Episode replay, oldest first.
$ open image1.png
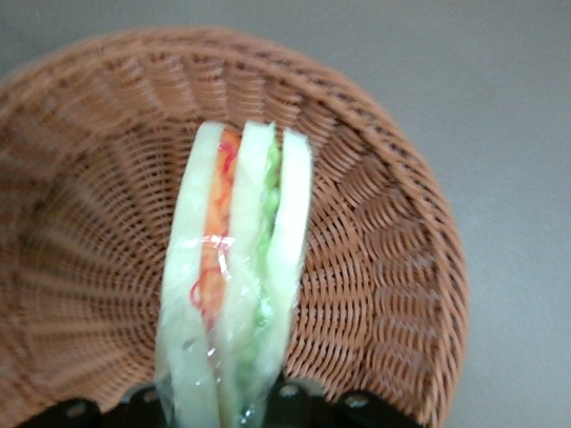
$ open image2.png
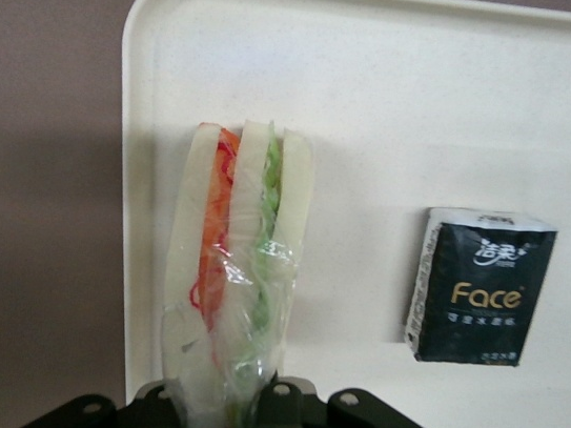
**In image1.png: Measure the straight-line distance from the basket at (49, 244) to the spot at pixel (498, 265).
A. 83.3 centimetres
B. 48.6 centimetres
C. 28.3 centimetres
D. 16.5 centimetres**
C

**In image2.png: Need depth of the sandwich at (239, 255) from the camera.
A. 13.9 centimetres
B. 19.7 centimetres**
A

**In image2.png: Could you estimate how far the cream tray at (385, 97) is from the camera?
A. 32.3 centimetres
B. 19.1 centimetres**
B

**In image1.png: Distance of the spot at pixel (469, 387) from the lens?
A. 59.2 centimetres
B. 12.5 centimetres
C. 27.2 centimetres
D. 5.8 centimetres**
C

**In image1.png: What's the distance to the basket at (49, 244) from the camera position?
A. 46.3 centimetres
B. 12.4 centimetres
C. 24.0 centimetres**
C

